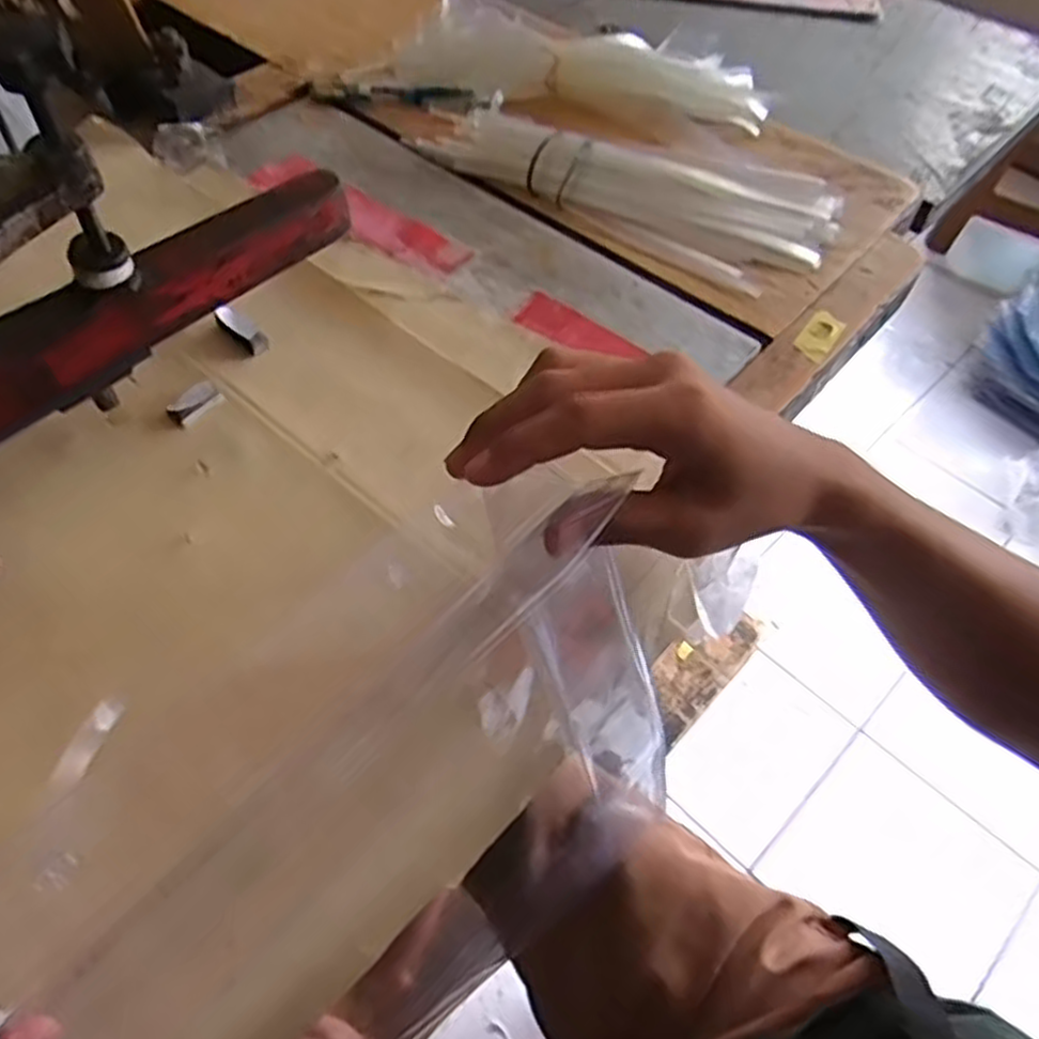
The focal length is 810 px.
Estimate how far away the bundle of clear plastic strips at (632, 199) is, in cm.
54.2
